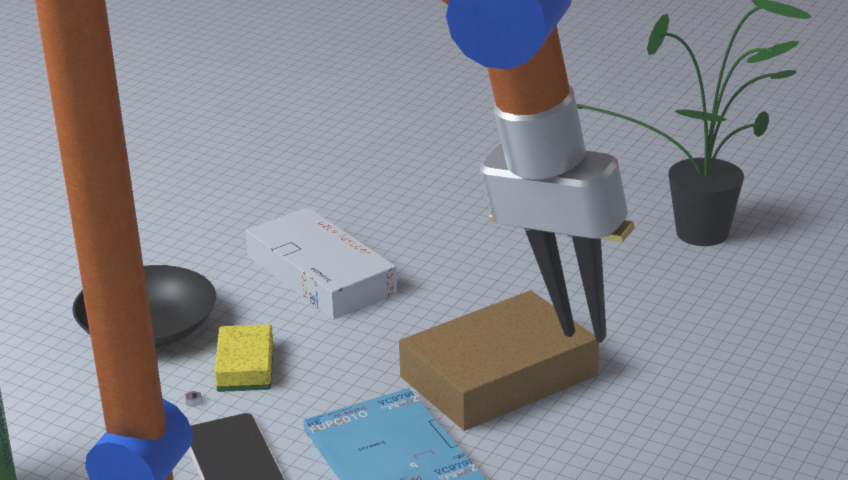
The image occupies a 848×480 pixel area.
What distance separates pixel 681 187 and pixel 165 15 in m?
1.043

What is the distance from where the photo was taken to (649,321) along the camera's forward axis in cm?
190.0

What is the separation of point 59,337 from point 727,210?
0.782 metres

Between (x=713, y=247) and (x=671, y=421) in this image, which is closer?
(x=671, y=421)

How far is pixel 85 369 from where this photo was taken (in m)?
1.846

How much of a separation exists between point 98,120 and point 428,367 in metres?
0.589

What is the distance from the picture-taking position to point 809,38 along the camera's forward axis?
2.566m

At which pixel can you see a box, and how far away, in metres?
(497,359), 1.757 metres

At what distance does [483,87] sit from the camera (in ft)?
8.021

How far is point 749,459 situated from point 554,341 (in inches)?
9.33

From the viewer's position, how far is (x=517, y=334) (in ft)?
5.895

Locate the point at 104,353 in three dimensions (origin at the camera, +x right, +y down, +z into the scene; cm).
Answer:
(-25.4, 9.0, 136.7)

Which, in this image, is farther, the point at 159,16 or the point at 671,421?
the point at 159,16

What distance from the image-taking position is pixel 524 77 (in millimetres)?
1092

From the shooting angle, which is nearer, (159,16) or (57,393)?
(57,393)

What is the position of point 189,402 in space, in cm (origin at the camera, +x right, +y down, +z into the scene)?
(-24.3, 16.8, 177.9)

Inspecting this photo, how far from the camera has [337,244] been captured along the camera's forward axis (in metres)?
1.992

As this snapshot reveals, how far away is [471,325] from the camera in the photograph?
1.814 m
